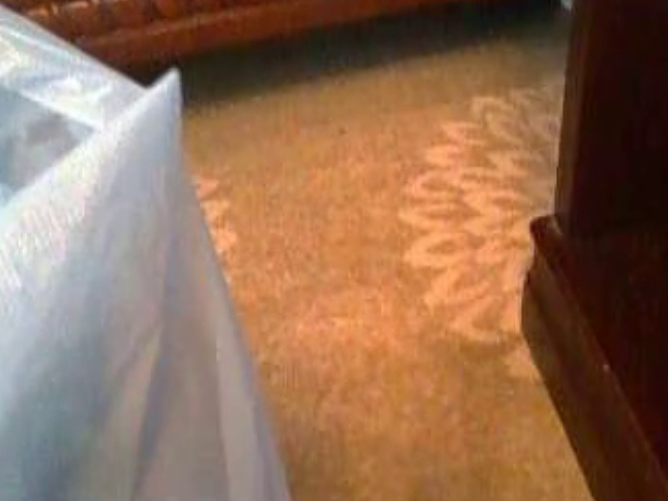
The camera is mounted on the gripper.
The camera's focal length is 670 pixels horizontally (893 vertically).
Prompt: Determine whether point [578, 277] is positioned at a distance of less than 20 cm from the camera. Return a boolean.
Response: False

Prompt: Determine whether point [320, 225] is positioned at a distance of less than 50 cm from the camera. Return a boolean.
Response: False

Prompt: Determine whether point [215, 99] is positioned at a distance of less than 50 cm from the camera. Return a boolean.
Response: False

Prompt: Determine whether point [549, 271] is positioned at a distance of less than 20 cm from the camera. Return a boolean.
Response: False

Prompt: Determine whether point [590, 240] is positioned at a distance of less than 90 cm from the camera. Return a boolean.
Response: True

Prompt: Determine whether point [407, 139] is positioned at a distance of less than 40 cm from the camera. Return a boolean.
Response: False

